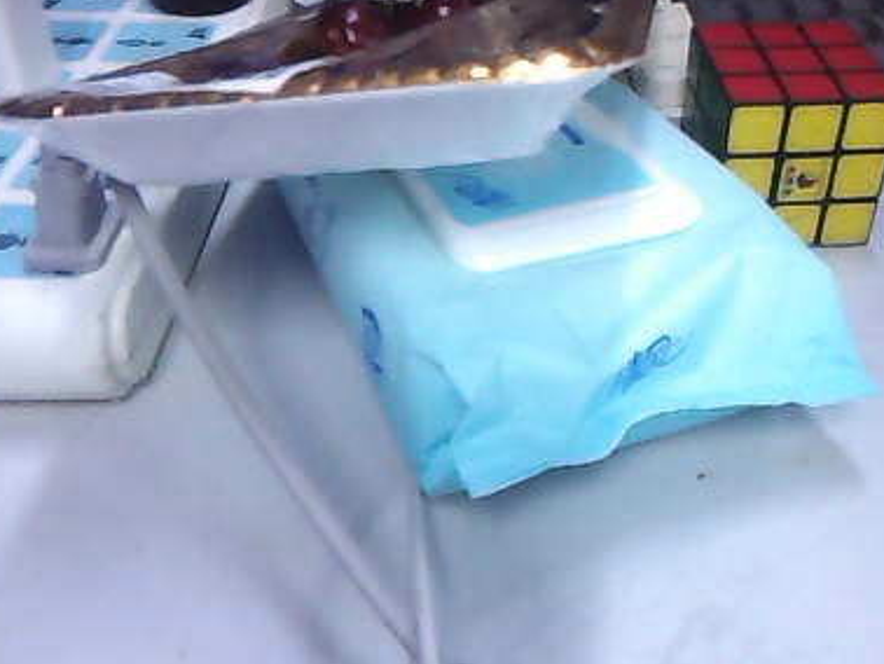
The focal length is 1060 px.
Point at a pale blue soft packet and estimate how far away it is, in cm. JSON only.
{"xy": [527, 370], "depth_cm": 23.8}
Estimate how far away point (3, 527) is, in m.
0.254
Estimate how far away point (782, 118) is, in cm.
32.6
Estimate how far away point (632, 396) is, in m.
0.247
